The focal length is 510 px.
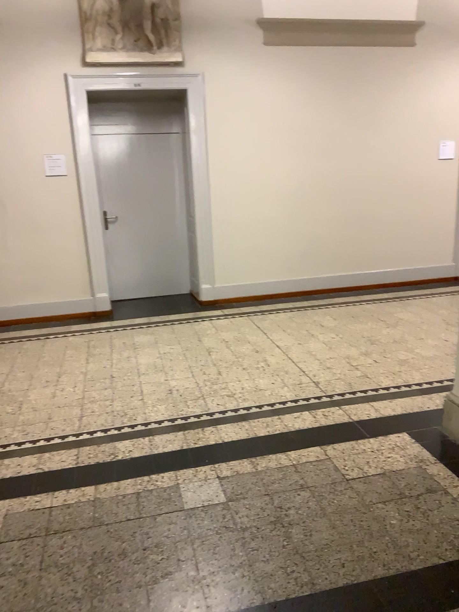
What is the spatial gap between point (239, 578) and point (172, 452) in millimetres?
1006

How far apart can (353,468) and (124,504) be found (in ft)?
3.78

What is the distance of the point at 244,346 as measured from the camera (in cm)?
447

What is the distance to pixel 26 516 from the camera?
91.5 inches

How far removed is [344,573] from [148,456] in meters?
1.26

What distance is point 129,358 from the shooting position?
4.32m

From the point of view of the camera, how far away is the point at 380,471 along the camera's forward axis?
2.56 metres

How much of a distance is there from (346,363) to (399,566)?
6.99 feet

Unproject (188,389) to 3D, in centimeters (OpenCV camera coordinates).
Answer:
(-28, 65, 364)

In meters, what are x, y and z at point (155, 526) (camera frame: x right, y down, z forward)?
(-0.32, 0.99, 2.22)

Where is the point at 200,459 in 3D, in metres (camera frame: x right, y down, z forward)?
(-0.15, 0.86, 2.74)

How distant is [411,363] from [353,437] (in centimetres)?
128

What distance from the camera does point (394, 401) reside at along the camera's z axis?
329cm

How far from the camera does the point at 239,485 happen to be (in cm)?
249

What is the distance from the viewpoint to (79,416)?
331 centimetres

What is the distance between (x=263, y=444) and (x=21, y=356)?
263cm

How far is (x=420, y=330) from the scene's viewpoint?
4695mm

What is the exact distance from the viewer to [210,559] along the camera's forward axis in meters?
2.01
